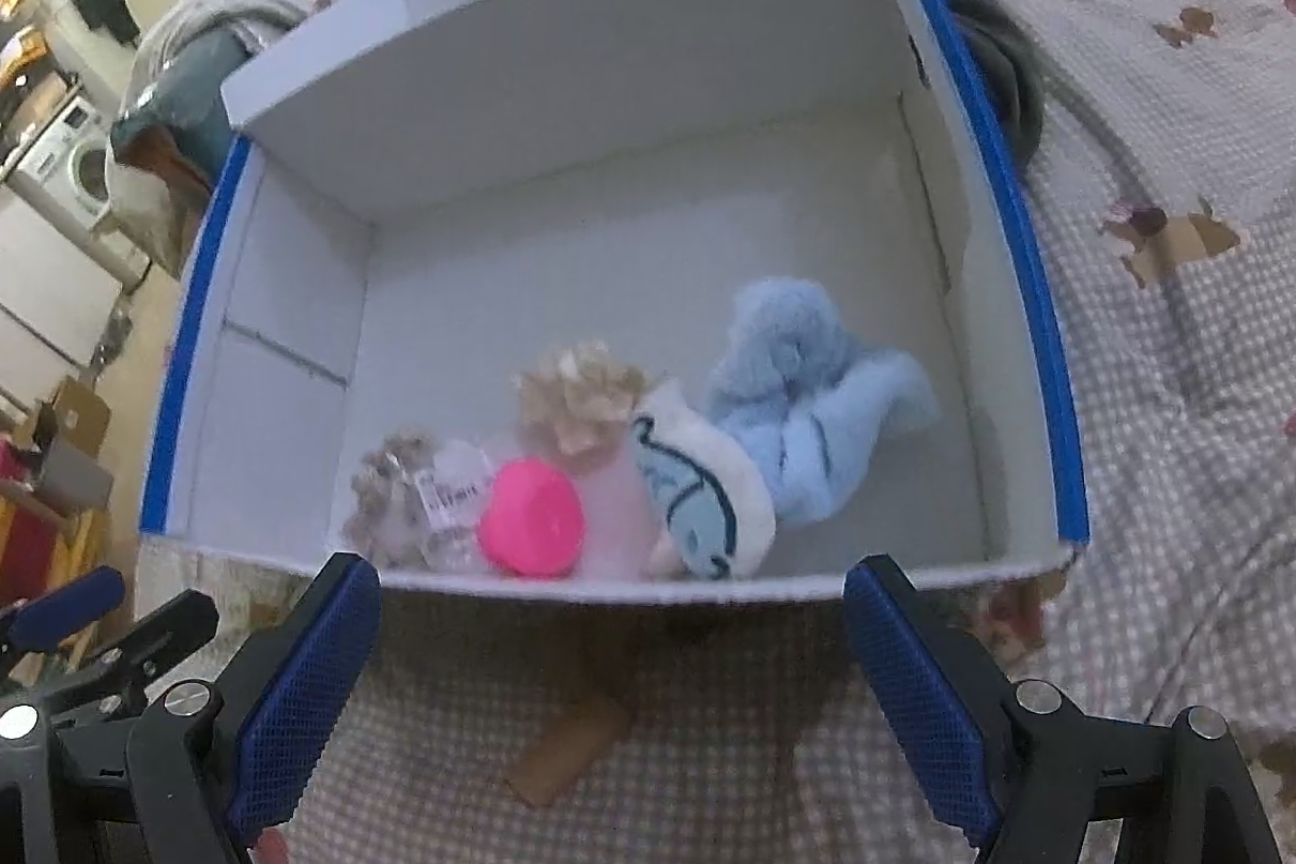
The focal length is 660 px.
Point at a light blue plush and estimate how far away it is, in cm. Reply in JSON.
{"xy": [803, 395], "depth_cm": 21.5}
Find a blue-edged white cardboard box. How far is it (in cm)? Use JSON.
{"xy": [689, 76], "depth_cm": 27.6}
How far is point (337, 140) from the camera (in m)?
0.32
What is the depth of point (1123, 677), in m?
0.14
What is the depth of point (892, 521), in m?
0.23
